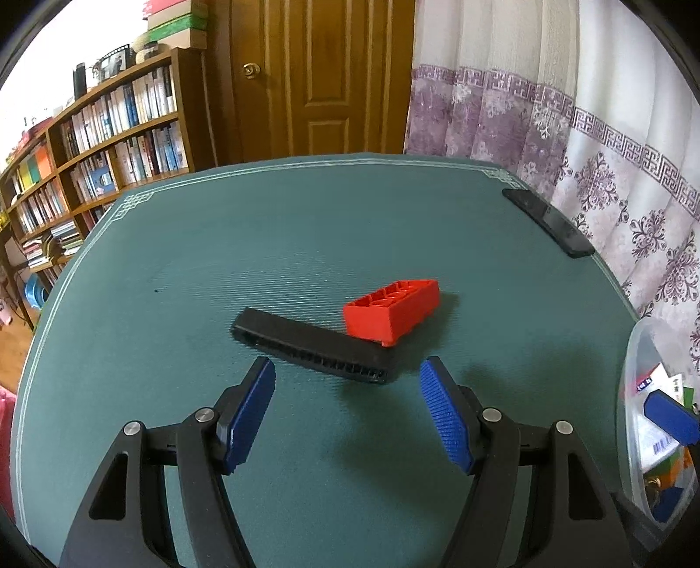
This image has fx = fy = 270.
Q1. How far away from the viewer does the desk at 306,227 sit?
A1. Its depth is about 10.5 inches.

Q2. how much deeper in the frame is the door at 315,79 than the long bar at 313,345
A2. That's about 27.4 inches.

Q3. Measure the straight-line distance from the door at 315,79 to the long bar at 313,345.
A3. Just about 45.0 inches.

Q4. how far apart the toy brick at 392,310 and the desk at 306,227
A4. It comes to 6.5 inches.

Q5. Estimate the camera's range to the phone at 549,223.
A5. It's 11.6 inches away.

